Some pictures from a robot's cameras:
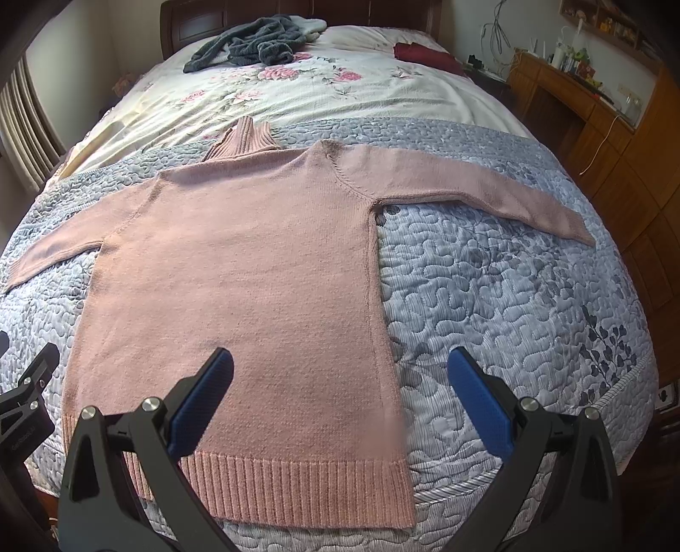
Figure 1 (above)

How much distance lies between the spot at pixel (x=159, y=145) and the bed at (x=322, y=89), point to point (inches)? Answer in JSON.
{"answer_in": 18.7}
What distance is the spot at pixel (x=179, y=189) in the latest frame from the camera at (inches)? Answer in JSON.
{"answer_in": 15.9}
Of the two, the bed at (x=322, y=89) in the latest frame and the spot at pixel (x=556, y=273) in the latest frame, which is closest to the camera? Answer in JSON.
{"answer": "spot at pixel (x=556, y=273) in the latest frame"}
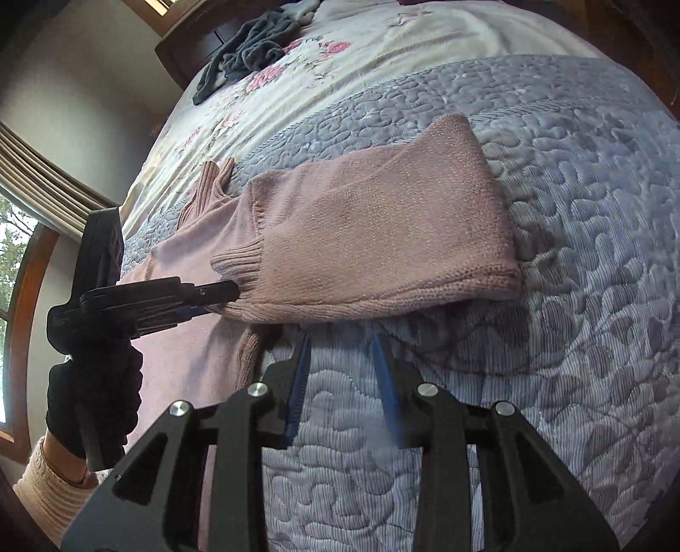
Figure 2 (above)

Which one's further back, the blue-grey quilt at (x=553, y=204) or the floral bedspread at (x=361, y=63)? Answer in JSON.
{"answer": "floral bedspread"}
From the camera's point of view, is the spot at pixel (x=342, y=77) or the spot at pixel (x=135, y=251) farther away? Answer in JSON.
{"answer": "spot at pixel (x=135, y=251)"}
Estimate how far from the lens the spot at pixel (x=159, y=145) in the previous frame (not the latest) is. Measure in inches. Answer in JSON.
{"answer_in": 18.7}
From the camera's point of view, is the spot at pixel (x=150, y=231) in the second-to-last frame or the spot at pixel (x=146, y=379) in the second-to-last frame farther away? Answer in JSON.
{"answer": "spot at pixel (x=150, y=231) in the second-to-last frame"}
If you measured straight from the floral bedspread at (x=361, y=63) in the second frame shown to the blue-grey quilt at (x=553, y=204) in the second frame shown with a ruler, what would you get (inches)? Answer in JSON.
{"answer_in": 17.0}
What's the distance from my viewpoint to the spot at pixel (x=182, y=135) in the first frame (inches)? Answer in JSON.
{"answer_in": 19.4}
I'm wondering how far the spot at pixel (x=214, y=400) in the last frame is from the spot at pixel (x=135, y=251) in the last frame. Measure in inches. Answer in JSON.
{"answer_in": 21.6}
